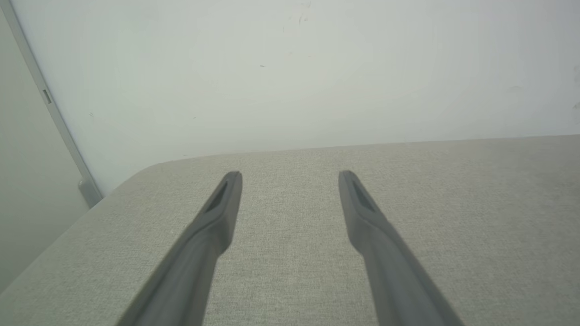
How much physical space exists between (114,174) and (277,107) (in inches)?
23.76

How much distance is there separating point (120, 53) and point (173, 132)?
24.0cm

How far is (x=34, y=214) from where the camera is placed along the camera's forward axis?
0.656 meters

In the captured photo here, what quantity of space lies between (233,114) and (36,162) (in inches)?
22.00

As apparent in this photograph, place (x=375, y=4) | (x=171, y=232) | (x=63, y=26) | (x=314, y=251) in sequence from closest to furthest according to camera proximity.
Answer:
(x=314, y=251) → (x=171, y=232) → (x=375, y=4) → (x=63, y=26)

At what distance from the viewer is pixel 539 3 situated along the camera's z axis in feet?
1.662

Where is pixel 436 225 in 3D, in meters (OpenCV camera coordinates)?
(0.172, 0.073, 0.275)

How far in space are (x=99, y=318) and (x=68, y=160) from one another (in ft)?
2.435

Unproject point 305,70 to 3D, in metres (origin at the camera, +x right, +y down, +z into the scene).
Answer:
(0.042, -0.236, 0.619)

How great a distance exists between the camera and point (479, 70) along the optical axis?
0.584 metres

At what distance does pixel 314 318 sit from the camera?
21.0cm

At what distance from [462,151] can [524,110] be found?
1.293 ft

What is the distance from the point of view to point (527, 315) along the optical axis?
0.610ft

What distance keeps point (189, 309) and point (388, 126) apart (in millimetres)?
686

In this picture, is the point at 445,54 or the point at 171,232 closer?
the point at 171,232

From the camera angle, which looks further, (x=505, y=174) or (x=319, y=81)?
(x=319, y=81)

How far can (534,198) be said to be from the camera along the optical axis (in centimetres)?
29.3

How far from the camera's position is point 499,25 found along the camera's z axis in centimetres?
53.7

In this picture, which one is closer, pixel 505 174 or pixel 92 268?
pixel 92 268

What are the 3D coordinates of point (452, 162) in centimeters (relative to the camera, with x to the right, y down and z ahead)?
(27.5, -0.1, 39.6)

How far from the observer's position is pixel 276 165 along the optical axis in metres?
0.463

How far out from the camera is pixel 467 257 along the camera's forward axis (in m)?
0.235

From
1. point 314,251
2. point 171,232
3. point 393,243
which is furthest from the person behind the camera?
point 171,232
